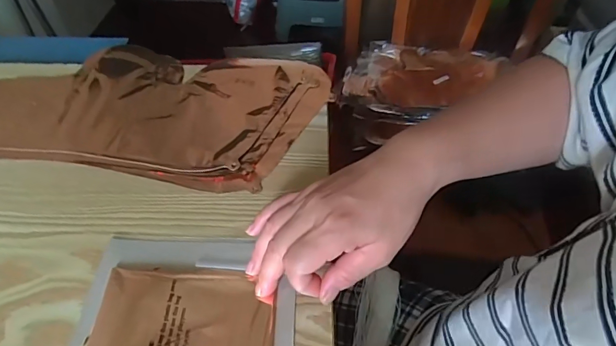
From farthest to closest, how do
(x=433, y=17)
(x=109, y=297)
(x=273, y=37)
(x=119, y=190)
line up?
1. (x=273, y=37)
2. (x=433, y=17)
3. (x=119, y=190)
4. (x=109, y=297)

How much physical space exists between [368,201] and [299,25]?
1922mm

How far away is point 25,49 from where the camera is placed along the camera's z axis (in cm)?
57.5

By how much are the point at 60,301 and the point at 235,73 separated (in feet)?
1.05

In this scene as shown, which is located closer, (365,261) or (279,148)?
(365,261)

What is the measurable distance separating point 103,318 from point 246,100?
273 mm

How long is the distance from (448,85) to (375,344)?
1.830ft

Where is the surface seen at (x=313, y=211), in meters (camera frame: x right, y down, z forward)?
(0.004, 0.026, 0.282)

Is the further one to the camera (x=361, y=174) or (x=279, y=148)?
(x=279, y=148)

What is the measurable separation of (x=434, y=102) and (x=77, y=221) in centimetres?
67.5

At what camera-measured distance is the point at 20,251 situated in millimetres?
345

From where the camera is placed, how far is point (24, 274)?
1.085 feet

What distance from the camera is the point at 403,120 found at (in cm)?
81.3

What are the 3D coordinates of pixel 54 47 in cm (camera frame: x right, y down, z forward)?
(-37.3, -18.5, 58.1)

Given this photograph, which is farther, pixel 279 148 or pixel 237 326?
pixel 279 148

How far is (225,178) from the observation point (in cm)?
40.3

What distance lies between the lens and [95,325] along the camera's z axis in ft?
0.99

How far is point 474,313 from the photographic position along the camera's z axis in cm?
34.1

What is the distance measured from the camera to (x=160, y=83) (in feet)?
1.62

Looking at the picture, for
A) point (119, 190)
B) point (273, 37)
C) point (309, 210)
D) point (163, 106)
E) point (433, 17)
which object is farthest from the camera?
point (273, 37)

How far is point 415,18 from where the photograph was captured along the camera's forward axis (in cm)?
95.5

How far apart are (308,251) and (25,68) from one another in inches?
18.75

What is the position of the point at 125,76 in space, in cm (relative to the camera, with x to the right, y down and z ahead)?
(-23.0, -12.1, 50.2)
